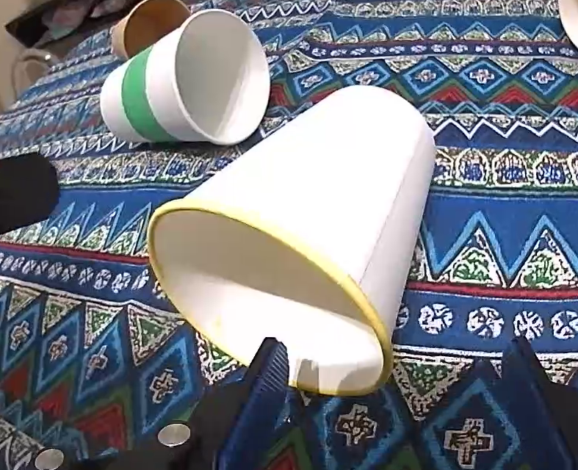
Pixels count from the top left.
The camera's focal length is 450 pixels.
Q: please estimate depth for the spot at pixel 229,206
A: 22.2 cm
B: 47.4 cm
C: 4.9 cm
D: 10.4 cm
A: D
Q: Using depth, how far is the spot at pixel 51,339 from the spot at pixel 448,430?
A: 32.6 cm
B: 18.1 cm
C: 10.1 cm
A: B
Q: distance from camera to the spot at pixel 51,339?
A: 10.1 cm
B: 5.2 cm
C: 37.8 cm
D: 19.6 cm
A: D
Q: distance camera the spot at pixel 379,258
A: 41.5 cm
B: 81.8 cm
C: 10.7 cm
D: 21.1 cm
A: C
Q: What distance separates the spot at pixel 480,79 from the camera?
A: 23.7 cm
B: 42.8 cm
C: 77.3 cm
D: 139.5 cm
A: A
